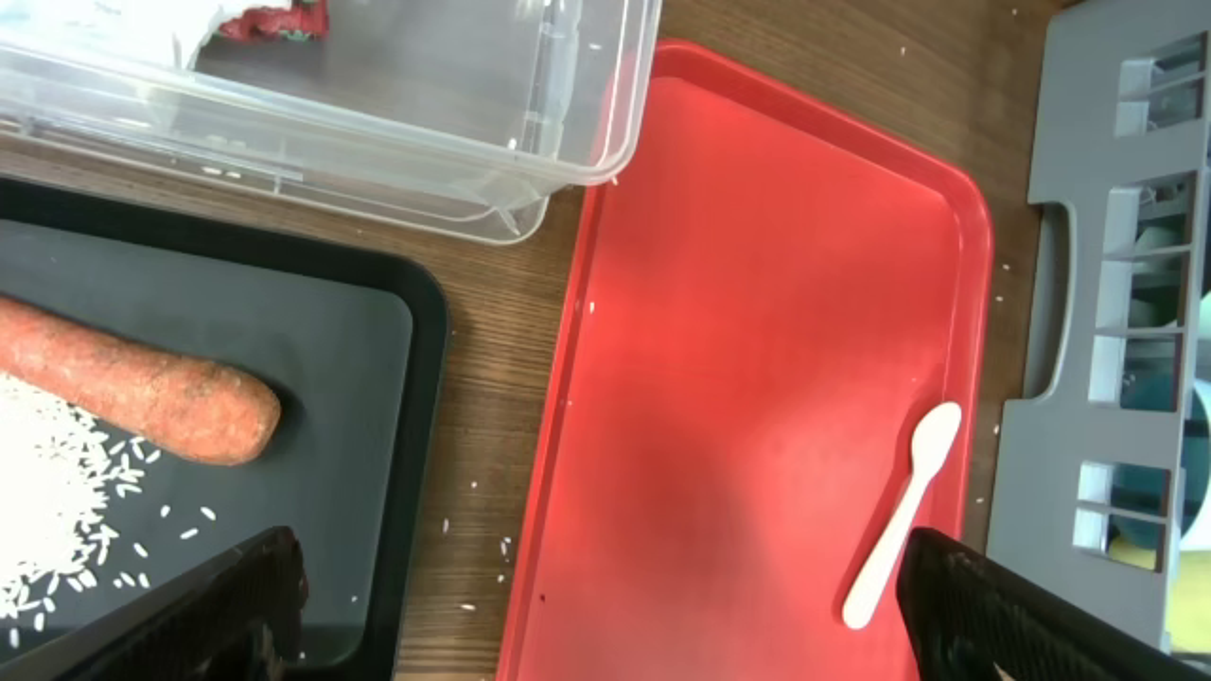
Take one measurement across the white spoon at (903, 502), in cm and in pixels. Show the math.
Real span ≈ 16.1 cm
Opposite edges: (848, 627), (949, 401)
Span in pixels = √((949 − 848)² + (627 − 401)²) = 248 px
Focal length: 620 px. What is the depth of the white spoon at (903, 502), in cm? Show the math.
Distance from the camera = focal length × real span / span in pixels = 620 × 16.1 / 248 = 40.2 cm
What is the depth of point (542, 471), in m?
0.304
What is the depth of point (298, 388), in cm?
26.2
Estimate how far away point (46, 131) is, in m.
0.231
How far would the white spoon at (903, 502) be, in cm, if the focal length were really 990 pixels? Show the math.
Distance from the camera = focal length × real span / span in pixels = 990 × 16.1 / 248 = 64.3 cm
